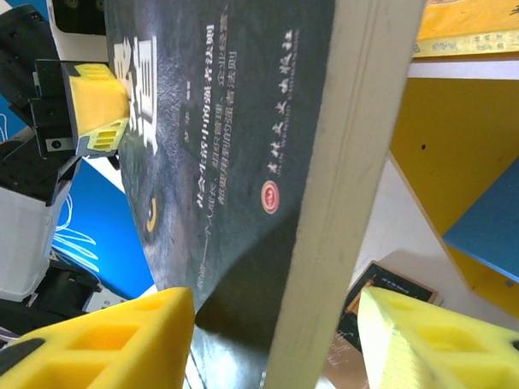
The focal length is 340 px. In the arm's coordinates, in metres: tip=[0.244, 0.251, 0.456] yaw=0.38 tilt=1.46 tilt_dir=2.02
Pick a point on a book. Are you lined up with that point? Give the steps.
Book: at (242, 130)
Going straight down, the gripper lands at: (276, 303)
Error right in the image ≈ 0.022 m (measured in the arm's xy plane; from this camera angle, the point appears left of the landing spot)
Error up in the image ≈ 0.005 m
Image right, in the arm's axes = (cos(yaw), sin(yaw)) = (cos(0.38), sin(0.38)) = (0.929, 0.371)
Image up, in the arm's axes = (-sin(yaw), cos(yaw)) = (-0.371, 0.929)
Move = error right × image right + error up × image up = 0.022 × (0.929, 0.371) + 0.005 × (-0.371, 0.929) = (0.019, 0.013) m
Target = tip + move = (0.244, 0.251) + (0.019, 0.013) = (0.263, 0.264) m
Distance to move = √(0.019² + 0.013²) = 0.023 m
Lined up (within 0.02 m)? 0.023 ≥ 0.02, so no
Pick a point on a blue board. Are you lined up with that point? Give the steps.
Blue board: at (502, 231)
Going straight down, the gripper lands at: (276, 303)
Error right in the image ≈ 0.112 m
Error up in the image ≈ 0.230 m
Image right, in the arm's axes = (cos(yaw), sin(yaw)) = (cos(0.38), sin(0.38)) = (0.929, 0.371)
Image up, in the arm's axes = (-sin(yaw), cos(yaw)) = (-0.371, 0.929)
Move = error right × image right + error up × image up = 0.112 × (0.929, 0.371) + 0.230 × (-0.371, 0.929) = (0.019, 0.255) m
Target = tip + move = (0.244, 0.251) + (0.019, 0.255) = (0.263, 0.506) m
Distance to move = √(0.019² + 0.255²) = 0.256 m
Lined up (within 0.02 m)? 0.256 ≥ 0.02, so no
